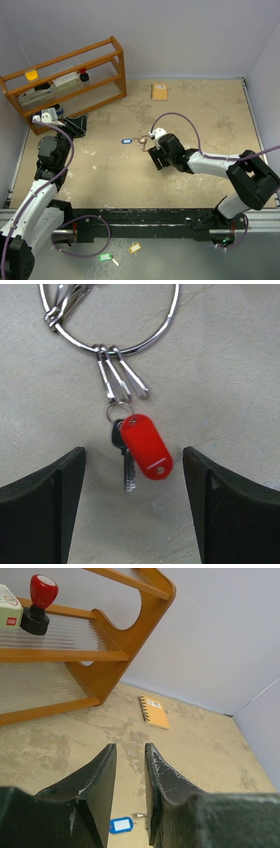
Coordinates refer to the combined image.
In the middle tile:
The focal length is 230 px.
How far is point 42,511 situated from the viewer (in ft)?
0.262

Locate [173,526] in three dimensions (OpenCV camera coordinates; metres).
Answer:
(0.025, 0.076, 0.168)

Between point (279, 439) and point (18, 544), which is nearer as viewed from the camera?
point (18, 544)

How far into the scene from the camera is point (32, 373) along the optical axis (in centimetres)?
14.3

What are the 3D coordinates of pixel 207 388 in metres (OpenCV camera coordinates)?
(0.044, -0.023, 0.152)

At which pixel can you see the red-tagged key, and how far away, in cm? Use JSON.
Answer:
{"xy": [145, 445], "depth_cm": 15.2}

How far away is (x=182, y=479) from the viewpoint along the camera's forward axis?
0.162 meters

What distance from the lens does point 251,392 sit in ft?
0.506

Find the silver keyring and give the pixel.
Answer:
(169, 320)

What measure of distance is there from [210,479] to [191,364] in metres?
0.081

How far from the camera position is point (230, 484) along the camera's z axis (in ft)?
0.282

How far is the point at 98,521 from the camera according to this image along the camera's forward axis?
6.44 inches

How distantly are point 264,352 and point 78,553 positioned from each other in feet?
0.633

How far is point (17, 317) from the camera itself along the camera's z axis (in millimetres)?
137

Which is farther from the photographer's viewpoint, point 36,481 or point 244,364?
point 244,364

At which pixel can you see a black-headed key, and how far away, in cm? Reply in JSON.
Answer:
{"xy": [129, 473], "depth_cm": 15.7}

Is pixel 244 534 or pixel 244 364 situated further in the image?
pixel 244 364

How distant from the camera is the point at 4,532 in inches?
2.28

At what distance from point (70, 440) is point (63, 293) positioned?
0.091 meters

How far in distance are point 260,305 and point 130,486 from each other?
0.475ft
